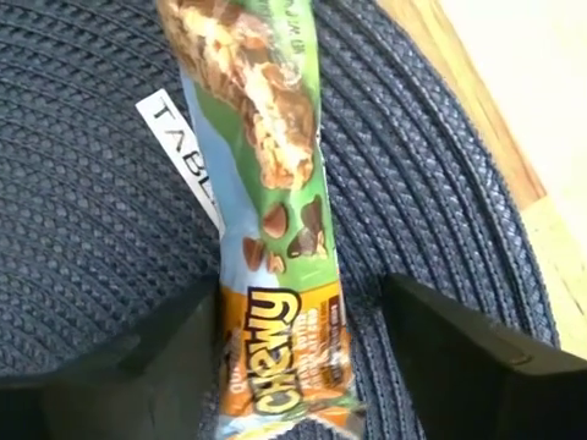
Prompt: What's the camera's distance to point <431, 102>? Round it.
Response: 0.10 meters

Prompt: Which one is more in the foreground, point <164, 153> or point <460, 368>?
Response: point <460, 368>

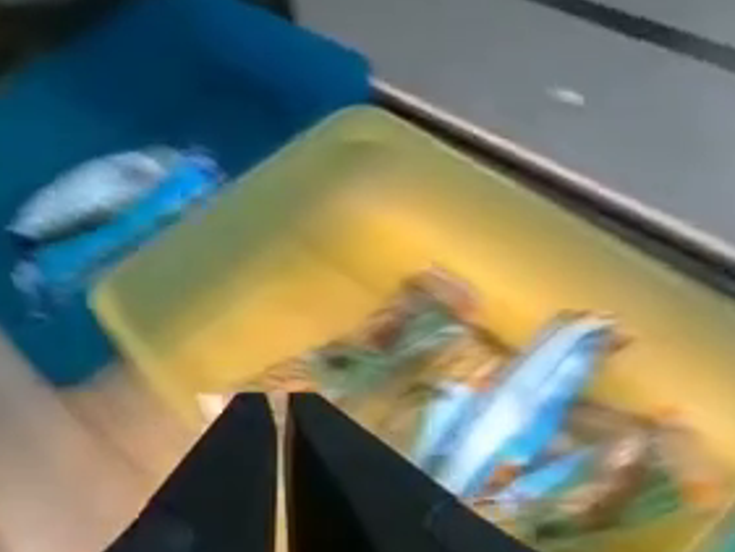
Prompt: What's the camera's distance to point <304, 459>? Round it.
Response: 0.09 meters

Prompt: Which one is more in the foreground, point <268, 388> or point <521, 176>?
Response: point <268, 388>

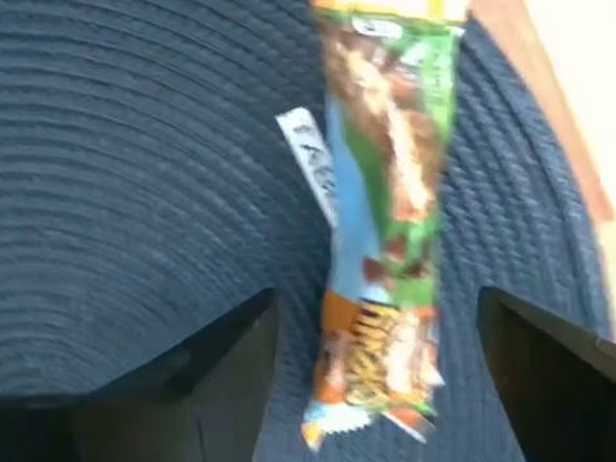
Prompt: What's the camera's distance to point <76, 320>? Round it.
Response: 0.13 meters

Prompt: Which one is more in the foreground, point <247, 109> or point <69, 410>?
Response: point <69, 410>

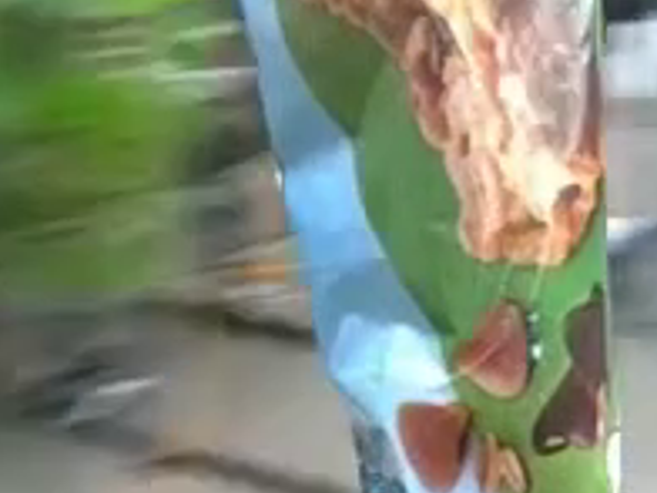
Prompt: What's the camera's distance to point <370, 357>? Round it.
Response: 0.09 meters

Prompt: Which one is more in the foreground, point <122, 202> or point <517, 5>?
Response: point <517, 5>

